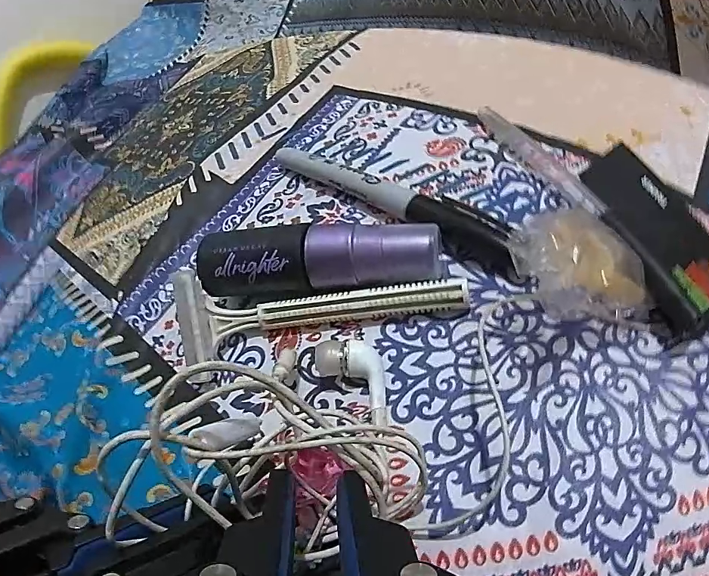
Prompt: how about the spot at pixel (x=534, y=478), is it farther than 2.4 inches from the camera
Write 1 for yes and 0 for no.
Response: 1

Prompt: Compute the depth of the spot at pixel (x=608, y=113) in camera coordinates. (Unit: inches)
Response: Its depth is about 7.2 inches.

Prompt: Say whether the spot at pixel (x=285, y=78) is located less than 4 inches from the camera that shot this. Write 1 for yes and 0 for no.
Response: 0

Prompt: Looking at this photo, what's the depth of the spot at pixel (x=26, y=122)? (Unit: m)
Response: The spot at pixel (x=26, y=122) sits about 0.933 metres away.

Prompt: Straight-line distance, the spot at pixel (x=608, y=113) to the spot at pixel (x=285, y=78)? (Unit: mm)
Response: 190 millimetres

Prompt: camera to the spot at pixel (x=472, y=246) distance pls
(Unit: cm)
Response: That's 15.6 centimetres.

